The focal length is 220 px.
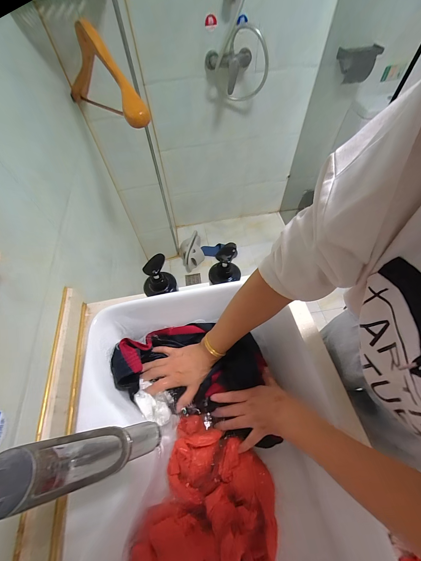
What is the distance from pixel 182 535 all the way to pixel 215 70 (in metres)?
1.52

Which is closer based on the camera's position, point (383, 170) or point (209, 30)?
point (383, 170)

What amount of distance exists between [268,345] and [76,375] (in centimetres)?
42.5

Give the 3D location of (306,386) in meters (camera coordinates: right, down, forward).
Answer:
(0.182, 0.202, 0.413)

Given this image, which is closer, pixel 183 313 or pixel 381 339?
pixel 381 339

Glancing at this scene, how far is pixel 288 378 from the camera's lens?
1.373ft

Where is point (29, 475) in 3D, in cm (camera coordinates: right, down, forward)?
(-14.1, 15.3, 16.9)

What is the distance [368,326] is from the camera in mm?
244

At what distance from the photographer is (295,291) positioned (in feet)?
0.90

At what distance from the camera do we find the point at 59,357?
1.504ft

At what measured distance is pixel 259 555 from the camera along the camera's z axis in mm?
283

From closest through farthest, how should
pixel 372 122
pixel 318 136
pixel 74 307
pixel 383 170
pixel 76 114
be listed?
pixel 383 170 → pixel 372 122 → pixel 74 307 → pixel 76 114 → pixel 318 136

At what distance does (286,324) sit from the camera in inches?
19.91

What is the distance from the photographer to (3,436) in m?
0.31

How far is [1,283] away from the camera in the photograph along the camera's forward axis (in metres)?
0.38

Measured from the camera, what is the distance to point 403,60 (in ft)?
4.15

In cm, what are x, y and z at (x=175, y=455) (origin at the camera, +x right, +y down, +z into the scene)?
(-5.7, 28.9, 35.5)

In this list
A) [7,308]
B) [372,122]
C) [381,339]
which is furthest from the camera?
[7,308]

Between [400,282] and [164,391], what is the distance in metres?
0.39

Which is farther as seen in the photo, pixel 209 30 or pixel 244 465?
pixel 209 30

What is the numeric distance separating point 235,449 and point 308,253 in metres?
0.34

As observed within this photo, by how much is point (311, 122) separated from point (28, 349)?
1.74m

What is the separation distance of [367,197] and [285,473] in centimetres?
41.0
